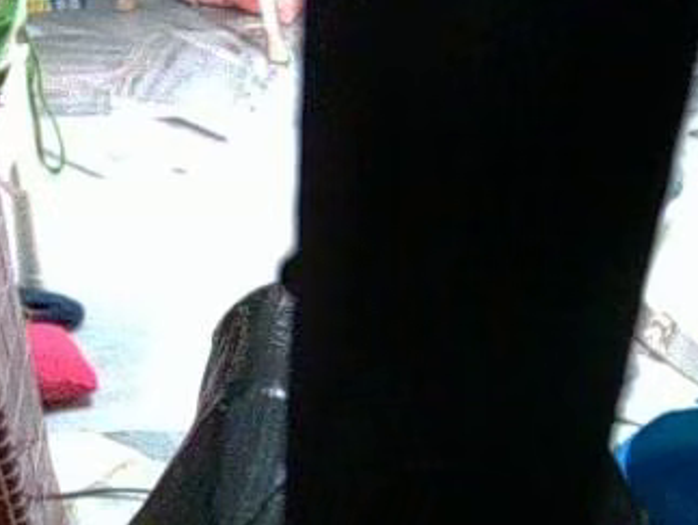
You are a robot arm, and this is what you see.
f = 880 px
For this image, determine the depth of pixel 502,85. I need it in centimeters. 5.1 cm
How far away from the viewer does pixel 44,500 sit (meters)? 0.881 m
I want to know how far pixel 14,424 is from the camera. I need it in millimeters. 758 mm
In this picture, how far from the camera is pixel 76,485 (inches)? 41.8 in
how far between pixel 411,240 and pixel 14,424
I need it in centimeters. 78.0 cm
